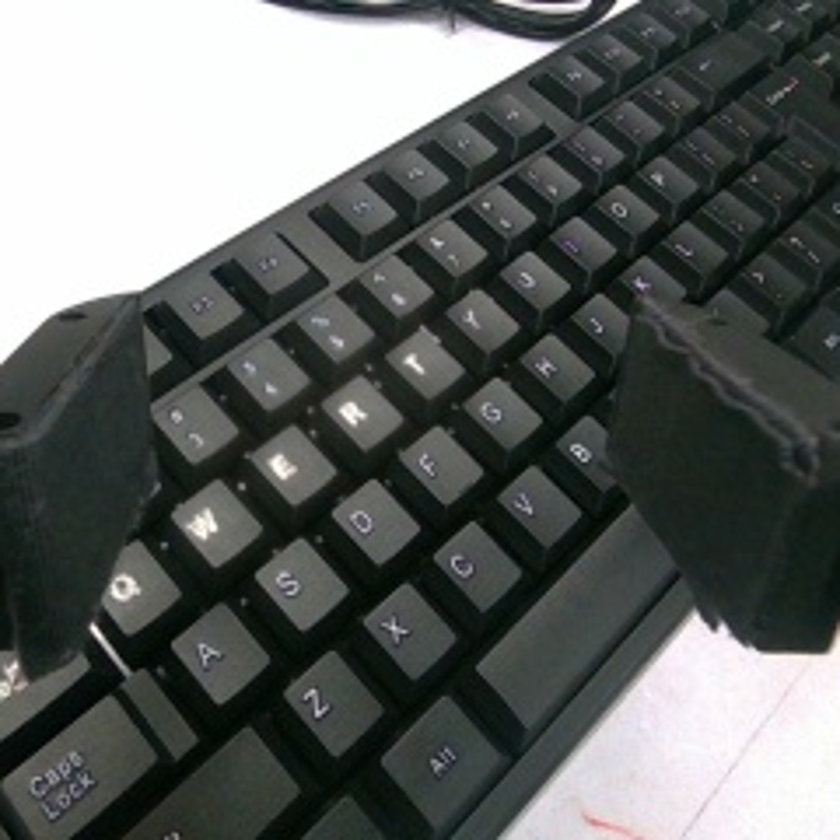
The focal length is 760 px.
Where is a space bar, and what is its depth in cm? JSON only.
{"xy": [551, 652], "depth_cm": 14.1}
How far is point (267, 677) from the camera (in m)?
0.132
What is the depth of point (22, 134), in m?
0.210
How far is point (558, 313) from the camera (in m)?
0.179
